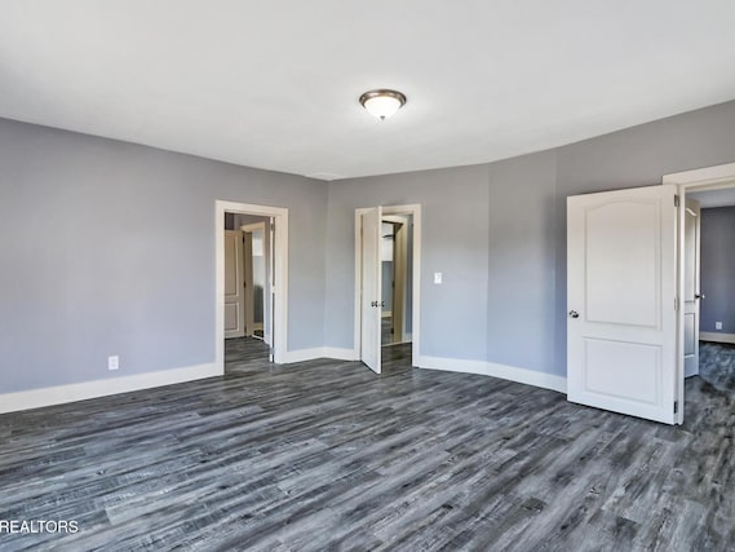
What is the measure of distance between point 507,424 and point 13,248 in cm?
453

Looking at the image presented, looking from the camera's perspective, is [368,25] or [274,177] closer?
[368,25]

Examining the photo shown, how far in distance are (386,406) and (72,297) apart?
3.16 meters

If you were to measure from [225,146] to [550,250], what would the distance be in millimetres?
3612

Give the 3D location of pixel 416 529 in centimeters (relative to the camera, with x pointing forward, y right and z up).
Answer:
(208, 25, -127)

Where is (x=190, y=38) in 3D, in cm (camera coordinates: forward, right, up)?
(234, -99, 133)

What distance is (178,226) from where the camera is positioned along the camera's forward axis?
4.66m

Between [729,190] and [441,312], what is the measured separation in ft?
15.3

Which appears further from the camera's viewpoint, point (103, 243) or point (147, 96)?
point (103, 243)

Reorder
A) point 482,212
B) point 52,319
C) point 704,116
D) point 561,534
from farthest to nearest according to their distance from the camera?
point 482,212, point 52,319, point 704,116, point 561,534

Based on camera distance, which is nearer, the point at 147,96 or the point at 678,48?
the point at 678,48

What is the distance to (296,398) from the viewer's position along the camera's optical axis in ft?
13.6

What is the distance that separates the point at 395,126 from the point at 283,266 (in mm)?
2640

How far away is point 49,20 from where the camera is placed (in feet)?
7.16

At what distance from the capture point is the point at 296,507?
89.7 inches

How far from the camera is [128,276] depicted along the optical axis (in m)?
4.32

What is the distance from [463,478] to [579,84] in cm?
273

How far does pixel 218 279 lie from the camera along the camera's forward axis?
497 cm

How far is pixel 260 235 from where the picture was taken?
26.4ft

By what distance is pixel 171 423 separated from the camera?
349cm

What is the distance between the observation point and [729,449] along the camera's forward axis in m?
2.98

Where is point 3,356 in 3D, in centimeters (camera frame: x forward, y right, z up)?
(366, -316, -70)

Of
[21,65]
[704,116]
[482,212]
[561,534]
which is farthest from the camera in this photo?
[482,212]
